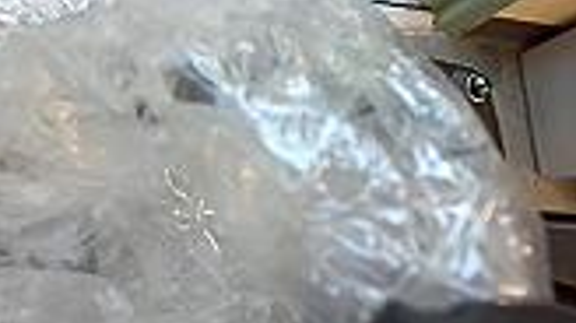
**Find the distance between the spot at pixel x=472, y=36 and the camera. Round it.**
about 102 centimeters

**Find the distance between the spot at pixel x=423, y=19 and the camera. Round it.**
about 95 centimeters

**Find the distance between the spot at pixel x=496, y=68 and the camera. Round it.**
about 104 centimeters

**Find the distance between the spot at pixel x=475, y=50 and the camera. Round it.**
about 103 centimeters

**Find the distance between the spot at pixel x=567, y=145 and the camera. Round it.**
about 94 centimeters

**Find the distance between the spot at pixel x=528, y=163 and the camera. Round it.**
about 101 centimeters

